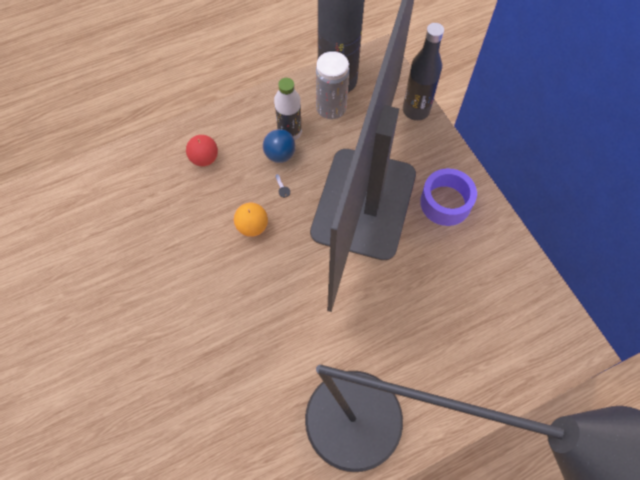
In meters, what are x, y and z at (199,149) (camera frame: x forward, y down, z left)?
(1.175, -0.176, 0.234)

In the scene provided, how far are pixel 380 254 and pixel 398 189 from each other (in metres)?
0.15

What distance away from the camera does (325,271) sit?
113.0cm

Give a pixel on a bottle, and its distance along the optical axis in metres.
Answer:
[288,108], 1.153 metres

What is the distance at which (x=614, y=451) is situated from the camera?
628 millimetres

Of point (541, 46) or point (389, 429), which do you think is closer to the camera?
point (389, 429)

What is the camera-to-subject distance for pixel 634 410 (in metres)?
0.68

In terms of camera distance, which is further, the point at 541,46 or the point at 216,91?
the point at 216,91

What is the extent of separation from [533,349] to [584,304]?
2.336 feet

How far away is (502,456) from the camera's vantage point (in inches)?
67.78

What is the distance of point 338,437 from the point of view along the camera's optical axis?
0.99 m

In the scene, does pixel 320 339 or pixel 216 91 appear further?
pixel 216 91

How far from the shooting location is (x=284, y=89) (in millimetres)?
1118

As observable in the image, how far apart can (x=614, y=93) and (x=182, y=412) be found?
105.6 cm

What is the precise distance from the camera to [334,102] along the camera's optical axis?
3.990ft

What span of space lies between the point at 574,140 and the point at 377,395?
821 millimetres

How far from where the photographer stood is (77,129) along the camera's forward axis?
7.170ft

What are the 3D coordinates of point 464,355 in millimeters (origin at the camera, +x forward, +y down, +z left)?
(1064, 203, -254)
